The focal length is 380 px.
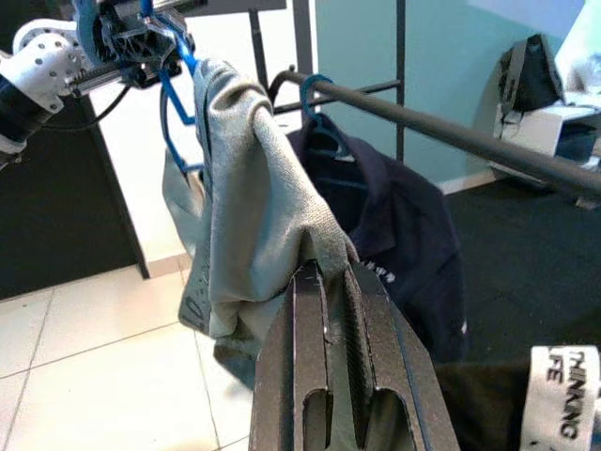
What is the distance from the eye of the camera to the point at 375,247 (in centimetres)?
52.8

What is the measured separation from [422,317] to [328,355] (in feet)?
1.629

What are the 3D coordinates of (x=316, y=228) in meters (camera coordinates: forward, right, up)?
(0.095, 0.005, -0.002)

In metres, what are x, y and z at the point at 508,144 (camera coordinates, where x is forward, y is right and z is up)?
(0.269, 0.150, 0.054)

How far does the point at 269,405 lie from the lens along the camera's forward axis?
64 mm

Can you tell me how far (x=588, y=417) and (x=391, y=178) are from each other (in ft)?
1.090

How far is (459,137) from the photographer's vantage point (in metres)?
0.302

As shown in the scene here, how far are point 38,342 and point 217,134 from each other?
5.019ft

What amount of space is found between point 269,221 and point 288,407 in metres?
0.062

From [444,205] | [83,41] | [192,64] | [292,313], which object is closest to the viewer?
[292,313]

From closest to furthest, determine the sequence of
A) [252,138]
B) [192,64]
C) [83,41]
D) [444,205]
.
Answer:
[252,138]
[192,64]
[83,41]
[444,205]

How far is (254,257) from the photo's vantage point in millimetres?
125

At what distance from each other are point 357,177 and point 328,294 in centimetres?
44.2

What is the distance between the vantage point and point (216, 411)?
1.040 metres

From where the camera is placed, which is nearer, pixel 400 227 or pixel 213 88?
pixel 213 88

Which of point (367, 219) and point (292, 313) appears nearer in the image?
point (292, 313)

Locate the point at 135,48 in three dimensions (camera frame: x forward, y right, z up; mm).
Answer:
(242, -104, 110)

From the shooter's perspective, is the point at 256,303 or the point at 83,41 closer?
the point at 256,303

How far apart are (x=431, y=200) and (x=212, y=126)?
40.9 cm

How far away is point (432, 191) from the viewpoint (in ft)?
1.583

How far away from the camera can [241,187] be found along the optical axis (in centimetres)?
12.4

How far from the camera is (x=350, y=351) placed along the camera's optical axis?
0.253ft

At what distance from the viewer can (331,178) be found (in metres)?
0.546
